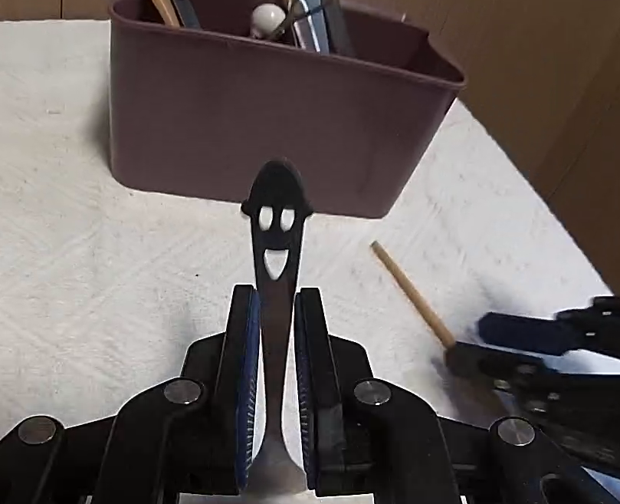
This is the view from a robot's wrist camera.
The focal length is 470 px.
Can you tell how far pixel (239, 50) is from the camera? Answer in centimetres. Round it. 21 centimetres
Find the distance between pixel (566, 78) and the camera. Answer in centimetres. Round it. 71 centimetres
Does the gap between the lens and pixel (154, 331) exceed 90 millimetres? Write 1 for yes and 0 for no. 1
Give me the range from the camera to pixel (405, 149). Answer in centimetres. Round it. 28 centimetres
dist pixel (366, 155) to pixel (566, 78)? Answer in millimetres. 655 millimetres
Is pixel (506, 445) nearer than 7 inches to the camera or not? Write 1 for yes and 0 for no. 1
